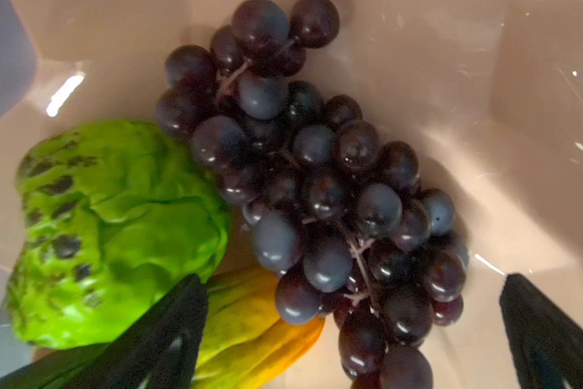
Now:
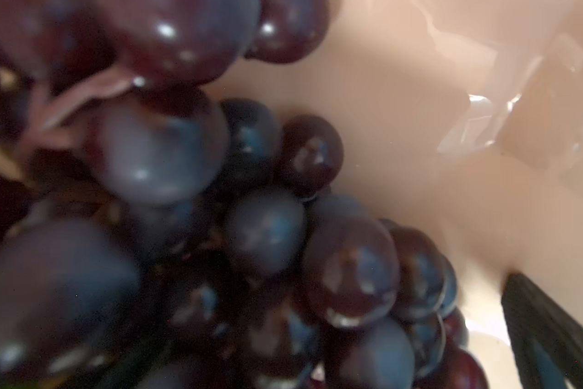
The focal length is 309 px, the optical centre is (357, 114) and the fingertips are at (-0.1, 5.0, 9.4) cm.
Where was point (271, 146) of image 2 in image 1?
[316, 105]
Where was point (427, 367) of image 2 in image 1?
[415, 236]
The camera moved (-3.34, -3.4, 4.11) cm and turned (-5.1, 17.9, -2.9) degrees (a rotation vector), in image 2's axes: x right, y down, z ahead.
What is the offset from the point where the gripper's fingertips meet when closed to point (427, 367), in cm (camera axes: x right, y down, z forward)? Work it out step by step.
In image 1: (415, 236)
Lens distortion: small
With the camera's turn undone = (415, 236) rotated by (5.1, -17.9, 2.9) degrees = (312, 205)
Shift in y = 205 - 367 = -162 px
Pixels from centre = 205 - 114 = 91 px
Depth = (focal length × move down - pixels from centre × move ahead) / shift = (309 × (-3.4) - 91 × 4.11) / (-162) = (-1050.6 - 374.01) / (-162) = -1424.61 / (-162) = 8.8 cm
Right of the camera ≈ 2.0 cm
Down from the camera ≈ 6.8 cm
Offset = (right, down, depth) - fingertips = (2.0, 6.8, 8.8) - (-0.1, 5.0, 9.4) = (2.1, 1.8, -0.6) cm
Between the fingers? maybe
